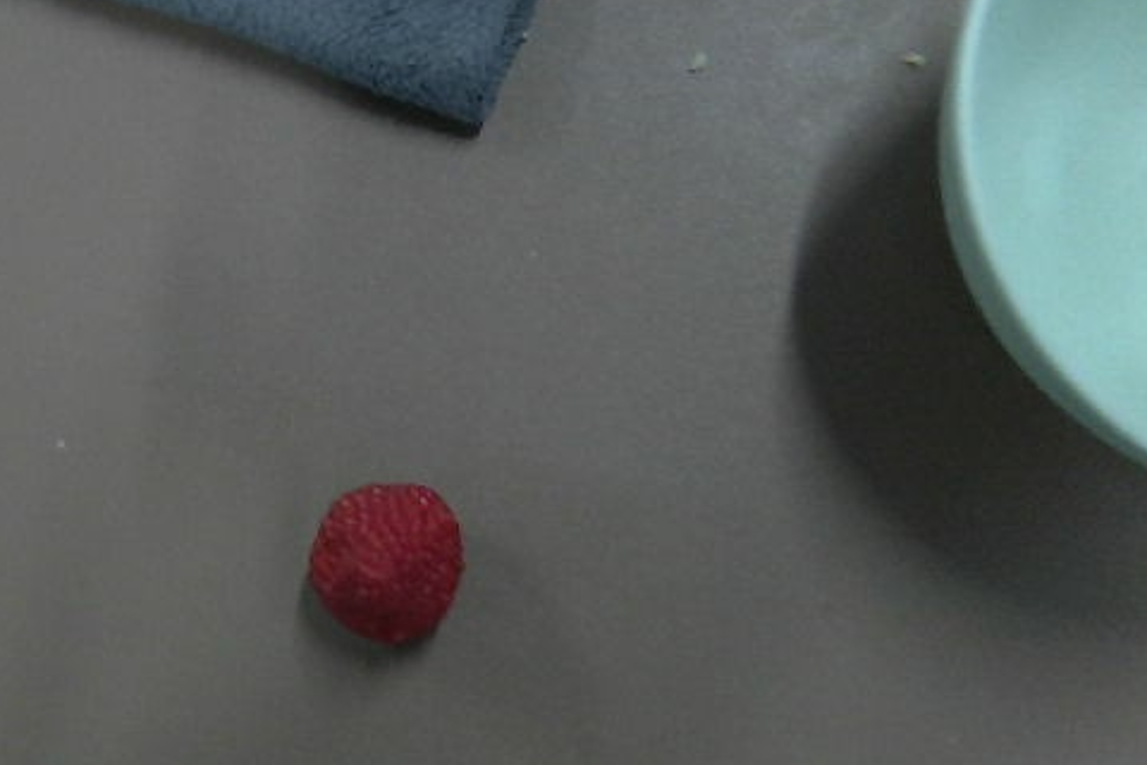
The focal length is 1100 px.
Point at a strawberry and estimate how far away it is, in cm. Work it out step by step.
Position in the image: (385, 560)
Edge pixels: (385, 486), (385, 641)
Apparent size = 641 − 486 = 155 px
Actual size ≈ 3.1 cm
Distance from the camera = focal length × actual size ÷ apparent size = 1100 × 3.1 ÷ 155 = 22.0 cm
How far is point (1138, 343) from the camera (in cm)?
22.6
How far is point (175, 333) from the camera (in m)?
0.251
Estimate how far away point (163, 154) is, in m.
0.256
